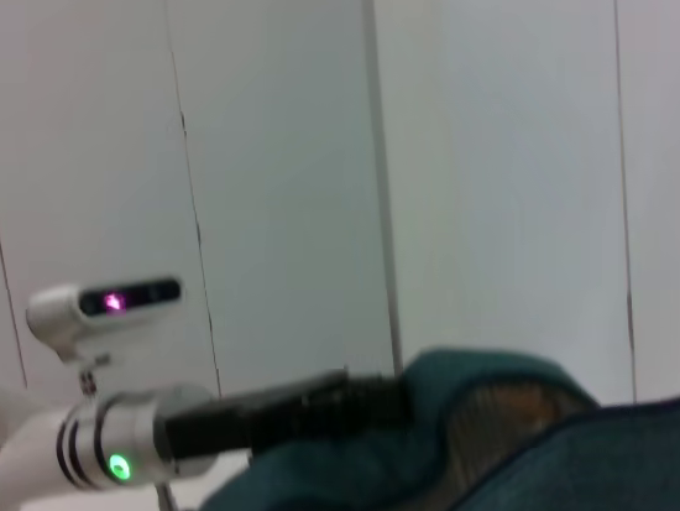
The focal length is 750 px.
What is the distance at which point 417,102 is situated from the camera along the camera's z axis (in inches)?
39.66

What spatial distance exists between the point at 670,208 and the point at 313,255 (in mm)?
712

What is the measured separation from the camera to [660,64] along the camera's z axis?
1.706 feet

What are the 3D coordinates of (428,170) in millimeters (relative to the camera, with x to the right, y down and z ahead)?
(119, -115, 1005)

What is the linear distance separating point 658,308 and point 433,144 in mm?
469

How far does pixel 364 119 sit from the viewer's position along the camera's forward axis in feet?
3.83

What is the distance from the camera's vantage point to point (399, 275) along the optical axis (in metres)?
1.18

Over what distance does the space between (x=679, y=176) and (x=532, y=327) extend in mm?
290

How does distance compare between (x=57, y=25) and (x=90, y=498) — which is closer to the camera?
(x=90, y=498)

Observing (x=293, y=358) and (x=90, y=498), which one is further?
(x=293, y=358)

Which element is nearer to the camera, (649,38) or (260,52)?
(649,38)

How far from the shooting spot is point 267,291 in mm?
1185

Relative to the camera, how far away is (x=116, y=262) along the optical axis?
114.1 centimetres

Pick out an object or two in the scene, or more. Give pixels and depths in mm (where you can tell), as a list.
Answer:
- panelled white wall (506, 157): 778 mm
- bag (591, 469)

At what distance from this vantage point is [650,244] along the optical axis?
1.840 ft

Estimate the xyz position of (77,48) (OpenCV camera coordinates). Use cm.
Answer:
(-37.3, -29.3, 108.7)

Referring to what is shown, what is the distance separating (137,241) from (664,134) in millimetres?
816

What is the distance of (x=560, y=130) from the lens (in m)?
0.66
